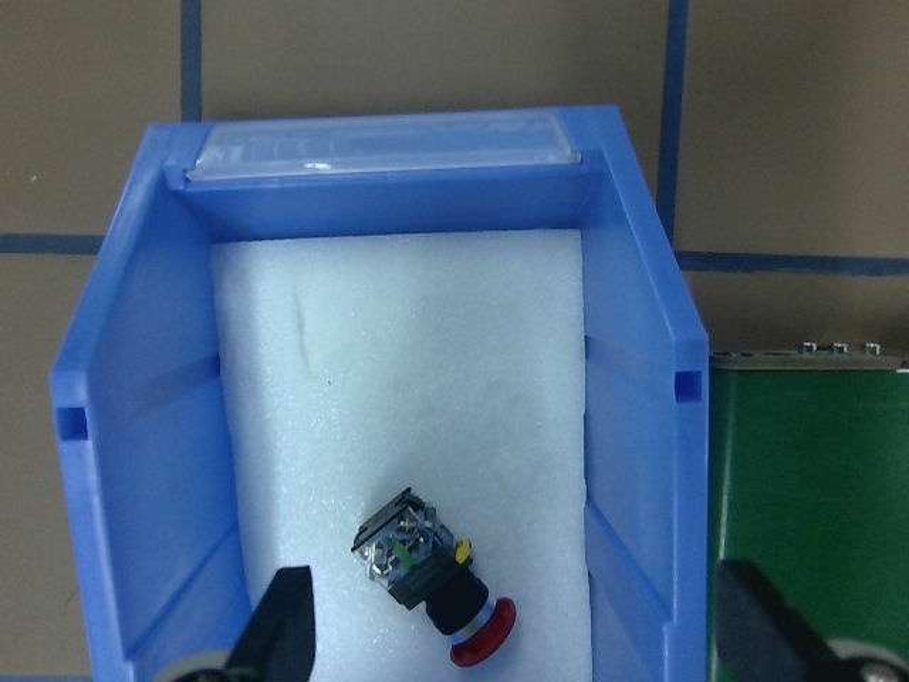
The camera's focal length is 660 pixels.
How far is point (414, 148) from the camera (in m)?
0.269
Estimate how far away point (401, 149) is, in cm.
26.9
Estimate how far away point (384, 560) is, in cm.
29.3
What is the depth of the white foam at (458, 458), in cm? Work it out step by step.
True size ≈ 16.6 cm
Endpoints: (236, 465), (582, 455)
Apparent size = sqrt((582 - 236)^2 + (465 - 455)^2) = 346 px
Depth = focal length * true size / apparent size = 660 * 16.6 / 346 = 31.7 cm
